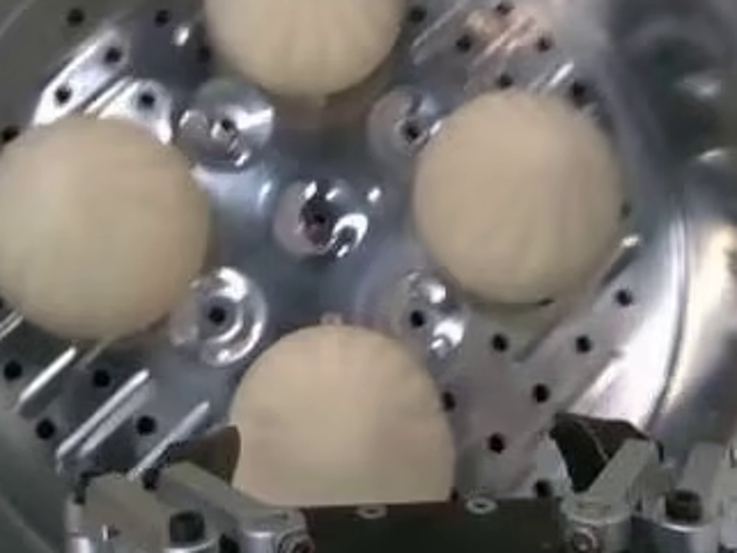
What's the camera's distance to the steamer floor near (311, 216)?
281 mm

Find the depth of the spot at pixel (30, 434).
256 mm

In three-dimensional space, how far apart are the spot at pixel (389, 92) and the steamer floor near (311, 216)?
59 mm

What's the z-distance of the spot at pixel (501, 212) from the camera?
249 mm

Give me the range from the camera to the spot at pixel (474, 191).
255 mm

